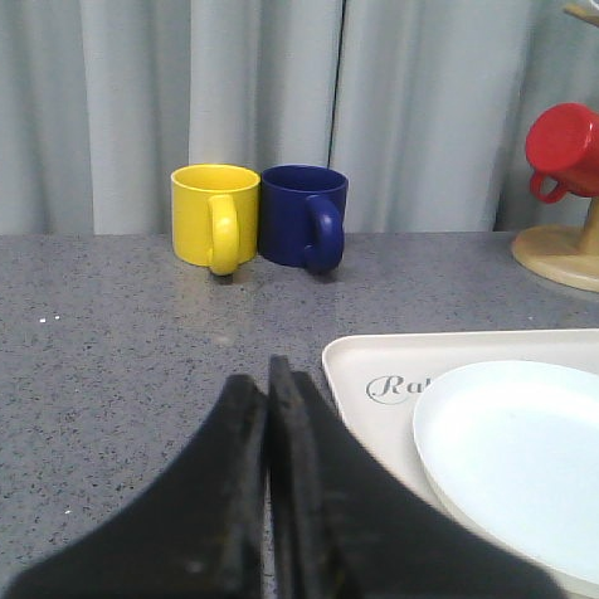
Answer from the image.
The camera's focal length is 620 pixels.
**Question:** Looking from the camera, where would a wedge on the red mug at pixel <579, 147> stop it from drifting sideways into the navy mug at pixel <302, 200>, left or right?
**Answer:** Left

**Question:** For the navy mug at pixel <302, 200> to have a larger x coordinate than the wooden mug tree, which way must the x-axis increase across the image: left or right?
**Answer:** Left

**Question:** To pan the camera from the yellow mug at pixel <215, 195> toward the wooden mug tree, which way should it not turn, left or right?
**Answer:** Left

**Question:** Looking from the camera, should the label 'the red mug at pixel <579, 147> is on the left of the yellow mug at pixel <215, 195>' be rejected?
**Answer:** Yes

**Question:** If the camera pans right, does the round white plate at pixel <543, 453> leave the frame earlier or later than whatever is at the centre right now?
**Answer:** Later

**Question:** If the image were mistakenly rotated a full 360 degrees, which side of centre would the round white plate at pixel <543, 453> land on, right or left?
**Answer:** Right

